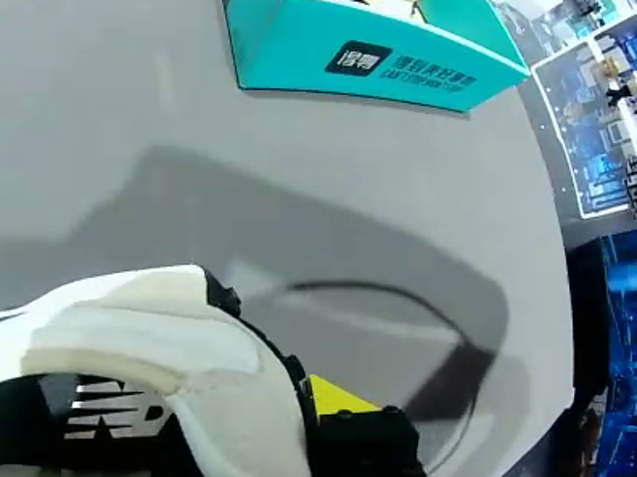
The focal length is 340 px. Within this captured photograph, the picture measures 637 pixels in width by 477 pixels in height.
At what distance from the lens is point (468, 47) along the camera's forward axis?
1.001 ft

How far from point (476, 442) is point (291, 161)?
45.8 centimetres

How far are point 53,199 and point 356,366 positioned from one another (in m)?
0.334

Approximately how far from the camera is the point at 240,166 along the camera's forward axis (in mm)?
317

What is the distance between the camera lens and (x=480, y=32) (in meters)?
0.420

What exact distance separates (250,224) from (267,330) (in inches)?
3.90

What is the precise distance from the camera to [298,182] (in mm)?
340

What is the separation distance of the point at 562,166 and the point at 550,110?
0.650m

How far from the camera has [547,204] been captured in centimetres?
58.3

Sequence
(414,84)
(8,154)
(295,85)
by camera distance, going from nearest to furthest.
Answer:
(8,154), (295,85), (414,84)

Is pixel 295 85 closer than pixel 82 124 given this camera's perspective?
No

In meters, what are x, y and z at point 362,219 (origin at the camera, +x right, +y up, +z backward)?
(0.048, 0.021, -0.366)

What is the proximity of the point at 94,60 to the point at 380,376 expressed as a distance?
0.460 metres

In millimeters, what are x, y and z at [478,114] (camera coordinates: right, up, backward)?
(279, 215, -517)

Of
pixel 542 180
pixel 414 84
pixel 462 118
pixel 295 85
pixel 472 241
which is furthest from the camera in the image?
pixel 542 180

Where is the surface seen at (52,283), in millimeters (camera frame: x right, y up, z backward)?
(-223, -36, -222)

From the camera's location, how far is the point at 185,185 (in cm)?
29.0

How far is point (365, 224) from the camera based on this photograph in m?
0.367

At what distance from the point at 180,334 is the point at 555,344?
69.7 centimetres

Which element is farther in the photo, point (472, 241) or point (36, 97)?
point (472, 241)

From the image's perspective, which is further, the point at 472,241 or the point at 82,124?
the point at 472,241

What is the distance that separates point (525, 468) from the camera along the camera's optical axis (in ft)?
5.003

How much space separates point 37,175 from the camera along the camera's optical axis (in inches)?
9.00
